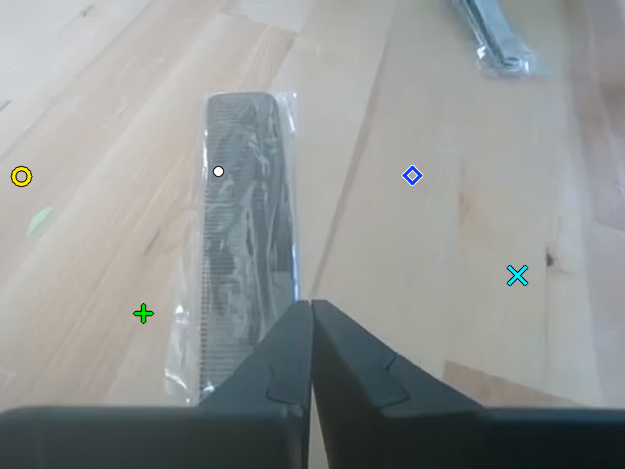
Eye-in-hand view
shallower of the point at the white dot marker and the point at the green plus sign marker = point at the green plus sign marker
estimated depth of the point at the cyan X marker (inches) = 5.9
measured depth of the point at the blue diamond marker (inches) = 6.7
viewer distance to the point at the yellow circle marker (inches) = 5.5
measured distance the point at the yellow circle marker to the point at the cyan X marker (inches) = 6.9
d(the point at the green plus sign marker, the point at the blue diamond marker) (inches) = 4.4
